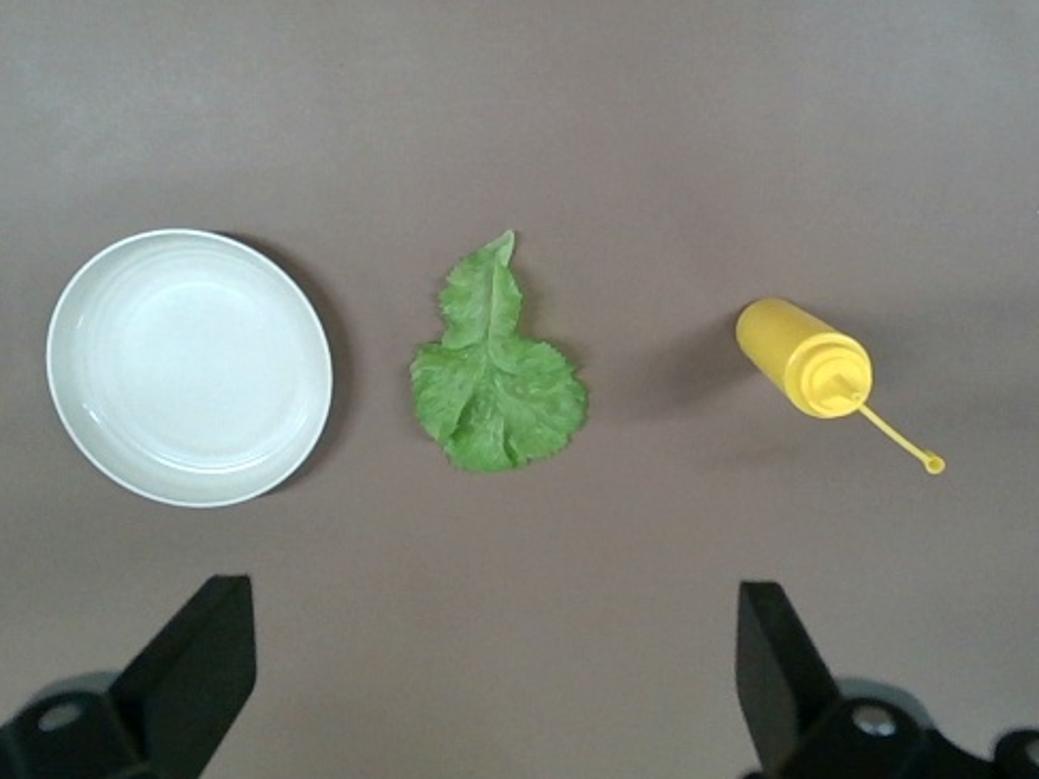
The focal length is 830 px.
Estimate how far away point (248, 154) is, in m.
0.566
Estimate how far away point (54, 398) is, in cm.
56.8
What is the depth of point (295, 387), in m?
0.584
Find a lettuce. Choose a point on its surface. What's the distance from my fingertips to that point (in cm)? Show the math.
Where the fingertips would meet: at (503, 600), depth ≈ 16.4 cm
Lettuce: at (498, 383), depth ≈ 57.5 cm
Ahead = object depth − fingertip depth = 57.5 − 16.4 = 41.1 cm
Right of the fingertips ≈ -3.1 cm
Down from the fingertips ≈ -0.2 cm
Straight-line distance = √(ahead² + right² + down²) = √(41.1² + (-3.1)² + (-0.2)²) = 41.2 cm
